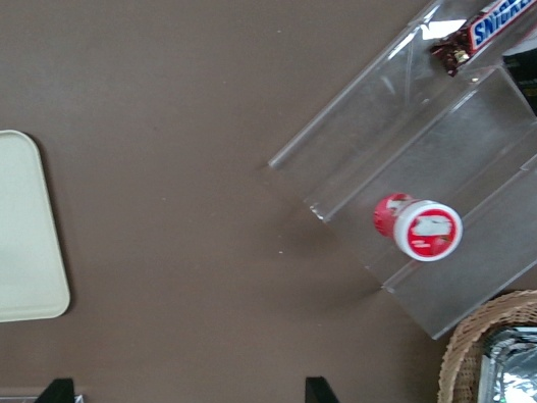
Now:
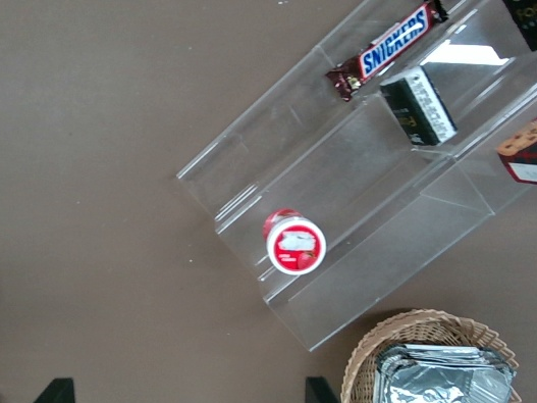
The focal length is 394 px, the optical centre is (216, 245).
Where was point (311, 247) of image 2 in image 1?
[446, 231]
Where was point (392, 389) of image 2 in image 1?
[504, 374]
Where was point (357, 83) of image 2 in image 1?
[464, 56]
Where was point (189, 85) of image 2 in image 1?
[278, 70]
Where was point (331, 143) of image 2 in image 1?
[443, 122]
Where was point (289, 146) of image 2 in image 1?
[384, 128]
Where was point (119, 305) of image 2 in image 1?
[207, 301]
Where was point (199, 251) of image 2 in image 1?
[289, 242]
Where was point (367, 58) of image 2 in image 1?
[478, 28]
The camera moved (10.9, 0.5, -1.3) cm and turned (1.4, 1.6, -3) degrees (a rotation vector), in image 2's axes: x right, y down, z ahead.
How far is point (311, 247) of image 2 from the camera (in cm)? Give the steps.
Match in image 1: (446, 231)
Lens distortion: small
Without the rotation = (446, 231) rotated by (-1.4, -1.6, 3) degrees = (432, 252)
Shift in x = 432 - 311 = 121 px
Pixels from centre = 432 - 216 = 216 px
Depth = (focal length * move right - pixels from centre * move ahead) / shift = (394 * 10.9 - 216 * (-1.3)) / 121 = (4294.6 - (-280.8)) / 121 = 4575.4 / 121 = 37.8 cm
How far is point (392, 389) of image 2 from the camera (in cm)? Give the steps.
Match in image 1: (504, 374)
Lens distortion: small
Without the rotation = (504, 374) rotated by (-1.4, -1.6, 3) degrees = (483, 397)
Shift in x = 483 - 392 = 91 px
Pixels from centre = 483 - 216 = 267 px
Depth = (focal length * move right - pixels from centre * move ahead) / shift = (394 * 10.9 - 267 * (-1.3)) / 91 = (4294.6 - (-347.1)) / 91 = 4641.7 / 91 = 51.0 cm
